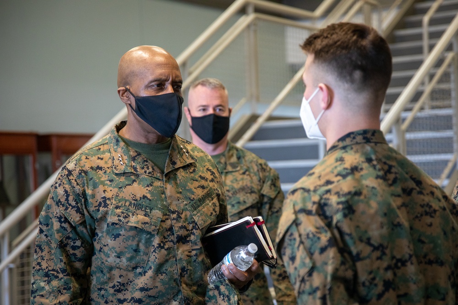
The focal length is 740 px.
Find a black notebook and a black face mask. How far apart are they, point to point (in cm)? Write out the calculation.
Black notebook: pixel (240, 237), depth ≈ 213.9 cm
Black face mask: pixel (160, 111), depth ≈ 220.6 cm
Difference in the image plane ≈ 43.6 cm
Depth difference = 220.6 - 213.9 = 6.7 cm
Distance = sqrt(difference in the image plane^2 + depth difference^2) = sqrt(43.6^2 + 6.7^2) = 44.1 cm
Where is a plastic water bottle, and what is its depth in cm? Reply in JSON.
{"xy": [234, 258], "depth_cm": 212.5}
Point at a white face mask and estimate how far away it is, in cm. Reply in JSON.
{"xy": [310, 119], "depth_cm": 181.2}
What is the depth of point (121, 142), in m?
2.218
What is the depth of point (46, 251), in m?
2.064
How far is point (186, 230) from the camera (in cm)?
216.9
